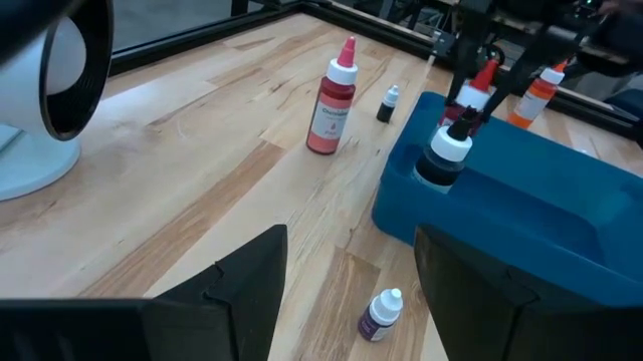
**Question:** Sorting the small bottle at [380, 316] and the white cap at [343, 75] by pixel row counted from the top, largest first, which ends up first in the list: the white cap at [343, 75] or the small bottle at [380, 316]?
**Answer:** the small bottle

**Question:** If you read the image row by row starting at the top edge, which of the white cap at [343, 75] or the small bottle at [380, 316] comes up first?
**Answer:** the white cap

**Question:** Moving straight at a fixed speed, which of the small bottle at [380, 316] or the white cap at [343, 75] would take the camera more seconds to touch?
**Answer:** the white cap

